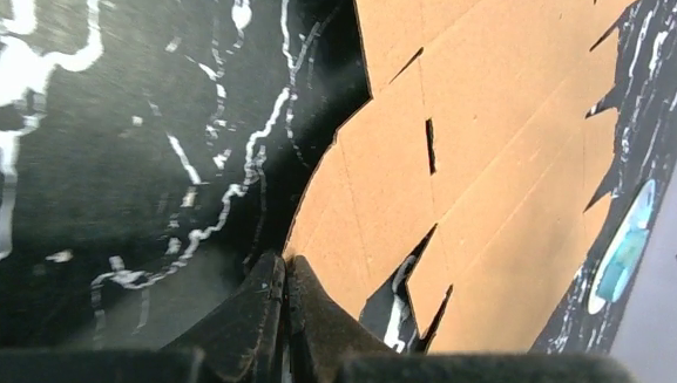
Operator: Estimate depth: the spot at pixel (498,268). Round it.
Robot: 32cm
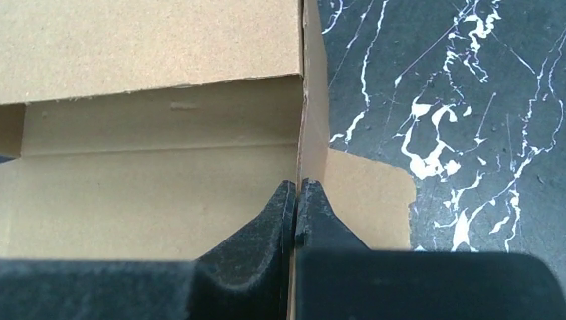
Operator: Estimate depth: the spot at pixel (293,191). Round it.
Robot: 13cm
